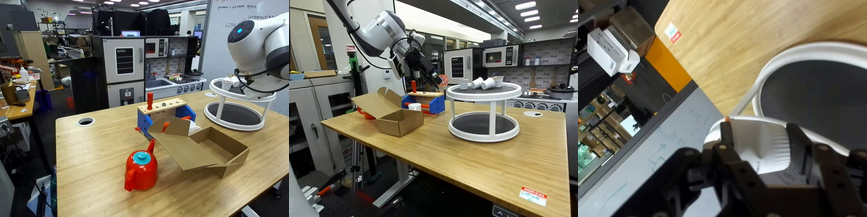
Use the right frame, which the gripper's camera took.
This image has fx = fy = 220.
<question>From the camera, how far is the white cup at pixel x=762, y=150? No need to be exact. Say it as you would aloud.</question>
<answer>sixteen centimetres</answer>
<question>Next, the distance between the white cup at pixel x=762, y=150 and the surface at x=592, y=69. No need to be exact. Say it as you would aloud.</question>
<answer>two hundred fifty-five centimetres</answer>
<question>Depth of the surface at x=864, y=85 from the viewer? No need to be exact. Say it as you would aloud.</question>
<answer>thirty-one centimetres</answer>
<question>closer one? the surface at x=693, y=33 / the surface at x=592, y=69</question>
<answer>the surface at x=693, y=33</answer>
<question>Which of the two, the surface at x=611, y=90 or the surface at x=671, y=79, is further from the camera?</question>
<answer>the surface at x=611, y=90</answer>
